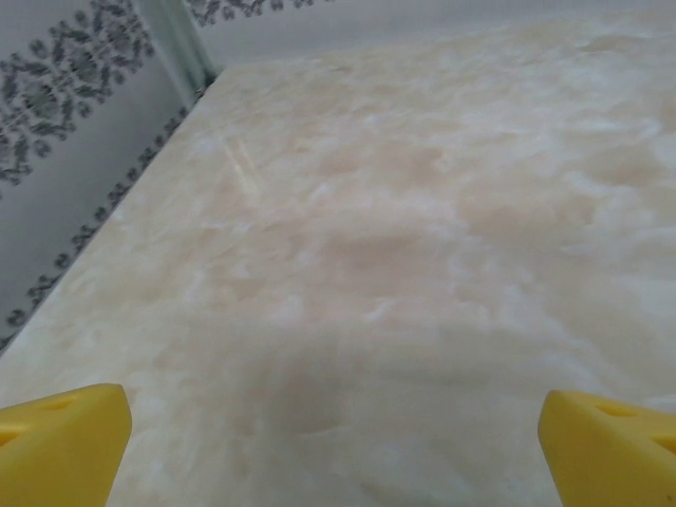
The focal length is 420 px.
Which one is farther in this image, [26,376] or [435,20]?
[435,20]

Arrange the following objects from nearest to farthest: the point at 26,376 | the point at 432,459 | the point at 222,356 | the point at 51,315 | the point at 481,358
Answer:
the point at 432,459
the point at 481,358
the point at 222,356
the point at 26,376
the point at 51,315

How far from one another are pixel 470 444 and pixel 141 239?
25.1 cm

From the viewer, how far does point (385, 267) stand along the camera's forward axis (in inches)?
8.89

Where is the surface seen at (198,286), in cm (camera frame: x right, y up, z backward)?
(-8.1, -1.8, -25.2)

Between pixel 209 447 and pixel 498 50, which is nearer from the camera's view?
pixel 209 447

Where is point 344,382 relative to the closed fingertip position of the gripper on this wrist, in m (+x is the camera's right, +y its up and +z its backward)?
(0.005, -0.023, -0.095)

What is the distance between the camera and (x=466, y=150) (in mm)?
272

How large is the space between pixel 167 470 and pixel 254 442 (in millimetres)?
41

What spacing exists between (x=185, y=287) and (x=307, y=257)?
0.079 metres

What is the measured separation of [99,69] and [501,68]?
0.364 m

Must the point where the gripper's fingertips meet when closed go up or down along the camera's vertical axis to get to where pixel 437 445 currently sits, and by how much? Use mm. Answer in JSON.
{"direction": "down", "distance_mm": 39}

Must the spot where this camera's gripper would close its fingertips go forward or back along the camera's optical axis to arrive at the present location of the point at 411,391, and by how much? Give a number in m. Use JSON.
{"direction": "forward", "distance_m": 0.085}

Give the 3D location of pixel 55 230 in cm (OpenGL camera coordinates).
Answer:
(-23.9, 2.3, -35.6)

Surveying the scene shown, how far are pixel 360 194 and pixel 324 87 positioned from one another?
161 millimetres

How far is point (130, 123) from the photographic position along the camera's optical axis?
1.399 feet

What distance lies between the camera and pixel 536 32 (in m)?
0.349

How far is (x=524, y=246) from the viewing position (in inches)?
8.35

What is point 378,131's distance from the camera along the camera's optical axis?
311mm

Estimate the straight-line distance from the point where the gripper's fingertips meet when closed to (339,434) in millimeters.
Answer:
90

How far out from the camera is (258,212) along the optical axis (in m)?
0.284

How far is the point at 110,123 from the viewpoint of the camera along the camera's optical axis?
0.405 m

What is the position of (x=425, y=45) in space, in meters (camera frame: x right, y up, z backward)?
(0.087, 0.196, -0.383)

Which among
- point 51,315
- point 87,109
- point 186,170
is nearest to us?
point 51,315

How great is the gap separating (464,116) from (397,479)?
9.55 inches

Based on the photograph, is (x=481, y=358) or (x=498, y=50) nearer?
(x=481, y=358)

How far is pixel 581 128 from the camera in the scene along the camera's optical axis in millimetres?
259
